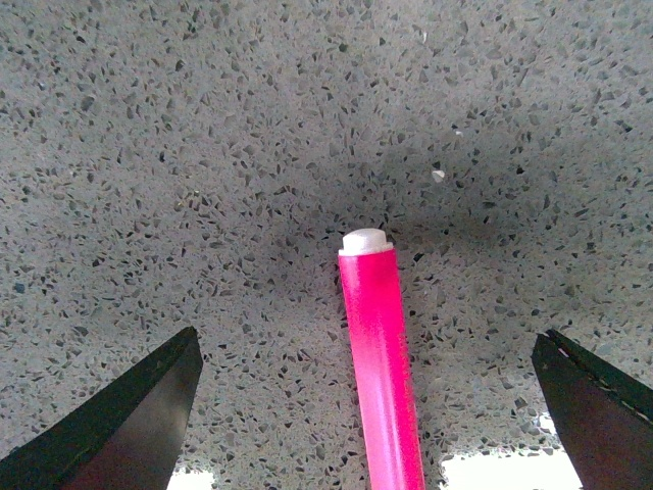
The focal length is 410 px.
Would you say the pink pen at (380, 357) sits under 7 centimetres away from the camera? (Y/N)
N.
